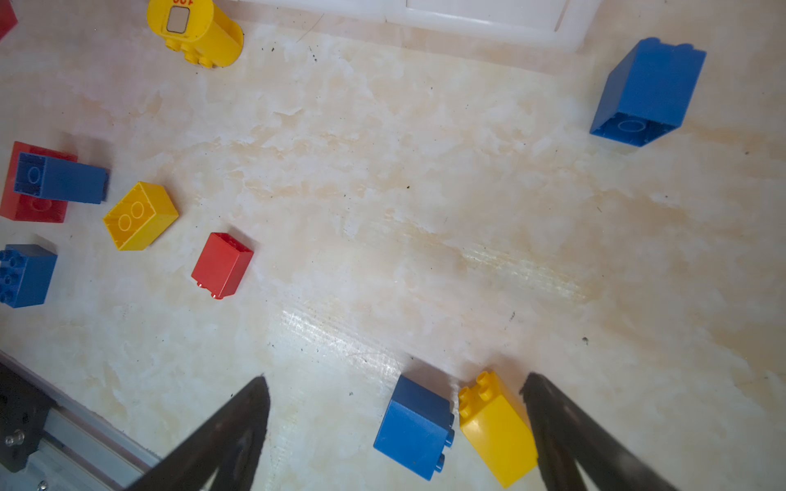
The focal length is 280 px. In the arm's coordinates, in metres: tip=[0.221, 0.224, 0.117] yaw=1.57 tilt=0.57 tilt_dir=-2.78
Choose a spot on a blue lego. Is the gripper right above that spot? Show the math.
Blue lego: at (83, 188)
Where the gripper would land: (425, 318)
Error right in the picture ≈ -0.301 m
Error up in the picture ≈ 0.097 m
Picture right, in the arm's axes = (cos(yaw), sin(yaw)) = (cos(1.57), sin(1.57)) = (0.001, 1.000)
Picture up, in the arm's axes = (-sin(yaw), cos(yaw)) = (-1.000, 0.001)
Move = error right × picture right + error up × picture up = -0.301 × (0.001, 1.000) + 0.097 × (-1.000, 0.001) = (-0.097, -0.301) m
Goal = tip + move = (0.221, 0.224) + (-0.097, -0.301) = (0.124, -0.077) m
Length of the move = √((-0.097)² + (-0.301)²) = 0.316 m
Lined up (within 0.02 m)? 0.316 ≥ 0.02, so no
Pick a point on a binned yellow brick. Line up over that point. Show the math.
Binned yellow brick: at (143, 213)
Where the gripper would land: (425, 318)
Error right in the picture ≈ -0.229 m
Error up in the picture ≈ 0.074 m
Picture right, in the arm's axes = (cos(yaw), sin(yaw)) = (cos(1.57), sin(1.57)) = (0.001, 1.000)
Picture up, in the arm's axes = (-sin(yaw), cos(yaw)) = (-1.000, 0.001)
Move = error right × picture right + error up × picture up = -0.229 × (0.001, 1.000) + 0.074 × (-1.000, 0.001) = (-0.074, -0.229) m
Goal = tip + move = (0.221, 0.224) + (-0.074, -0.229) = (0.147, -0.005) m
Length of the move = √((-0.074)² + (-0.229)²) = 0.241 m
Already lined up (within 0.02 m)? 0.241 ≥ 0.02, so no
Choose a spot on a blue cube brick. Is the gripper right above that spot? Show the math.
Blue cube brick: at (651, 84)
Where the gripper would land: (425, 318)
Error right in the picture ≈ 0.125 m
Error up in the picture ≈ 0.128 m
Picture right, in the arm's axes = (cos(yaw), sin(yaw)) = (cos(1.57), sin(1.57)) = (0.001, 1.000)
Picture up, in the arm's axes = (-sin(yaw), cos(yaw)) = (-1.000, 0.001)
Move = error right × picture right + error up × picture up = 0.125 × (0.001, 1.000) + 0.128 × (-1.000, 0.001) = (-0.128, 0.125) m
Goal = tip + move = (0.221, 0.224) + (-0.128, 0.125) = (0.093, 0.349) m
Length of the move = √((-0.128)² + 0.125²) = 0.179 m
Lined up (within 0.02 m)? 0.179 ≥ 0.02, so no
